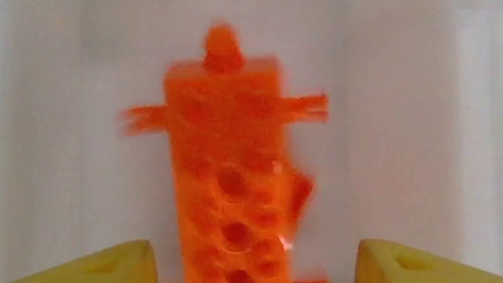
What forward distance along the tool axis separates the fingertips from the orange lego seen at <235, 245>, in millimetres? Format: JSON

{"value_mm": 23}

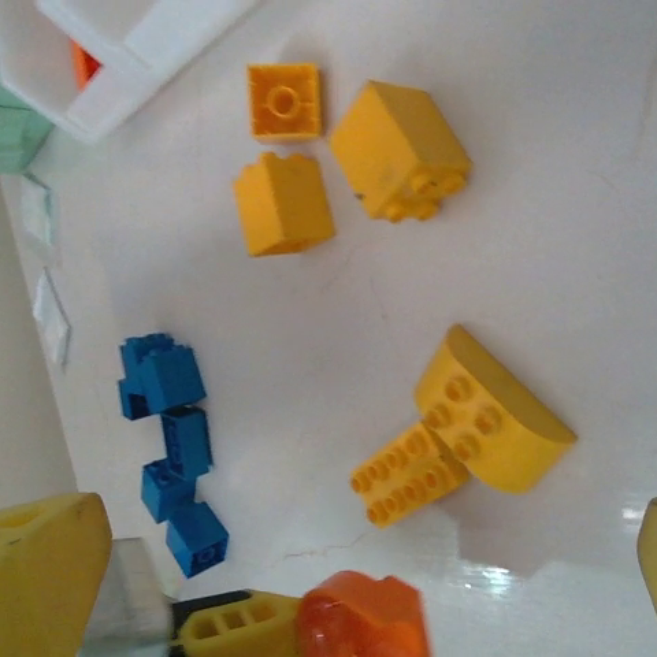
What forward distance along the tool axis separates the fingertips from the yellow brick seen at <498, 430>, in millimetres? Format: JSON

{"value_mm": 85}

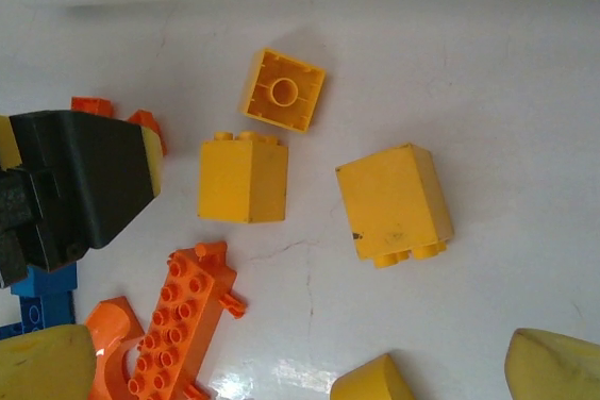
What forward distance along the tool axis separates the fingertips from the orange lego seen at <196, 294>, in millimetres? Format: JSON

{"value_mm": 107}

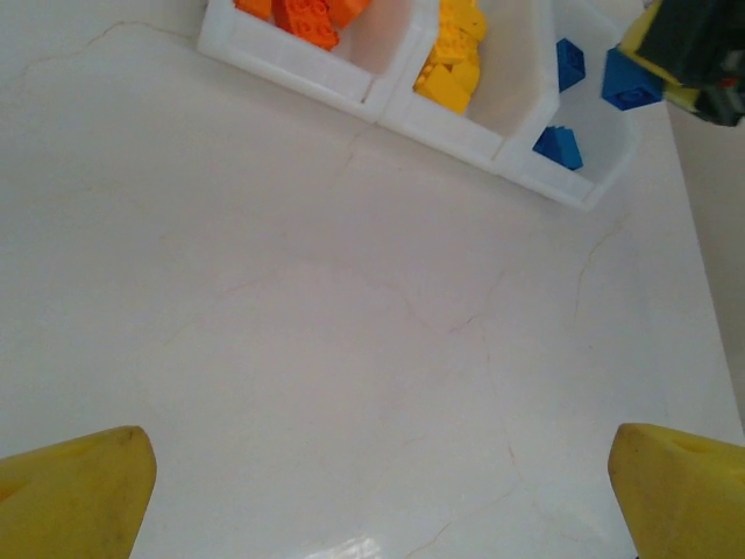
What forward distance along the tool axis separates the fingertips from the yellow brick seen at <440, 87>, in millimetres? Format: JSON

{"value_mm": 308}

